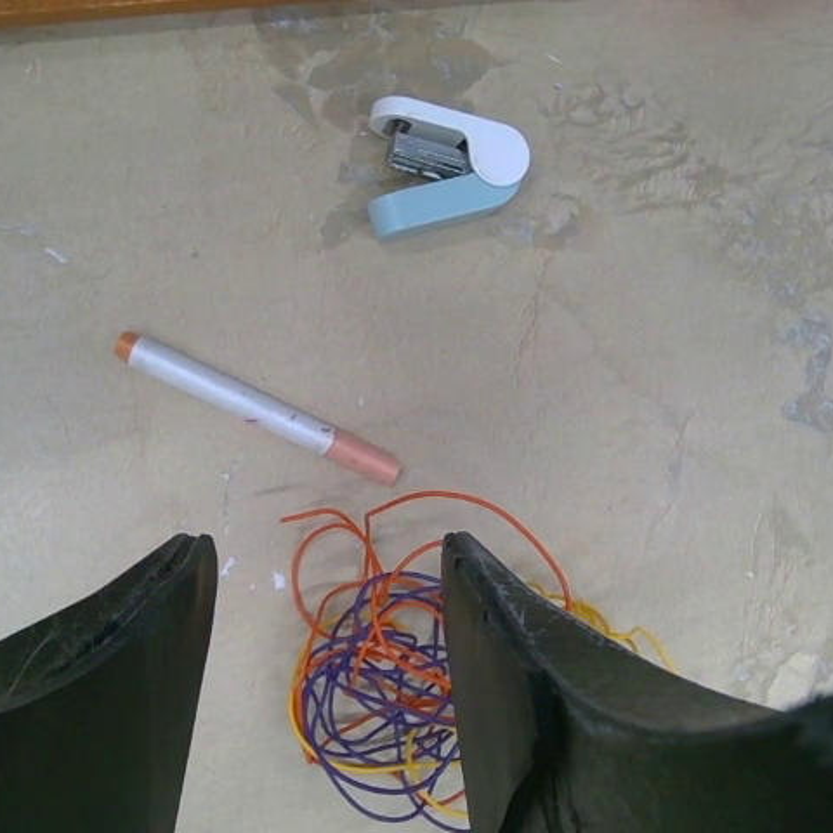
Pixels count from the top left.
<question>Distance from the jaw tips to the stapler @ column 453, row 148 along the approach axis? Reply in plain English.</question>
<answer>The fingertips would come level with the stapler @ column 453, row 148 after a forward move of 20.6 cm.</answer>
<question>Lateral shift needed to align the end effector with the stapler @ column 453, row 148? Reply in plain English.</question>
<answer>The sideways correction needed to align the end effector with the stapler @ column 453, row 148 is 4.4 cm to the right.</answer>
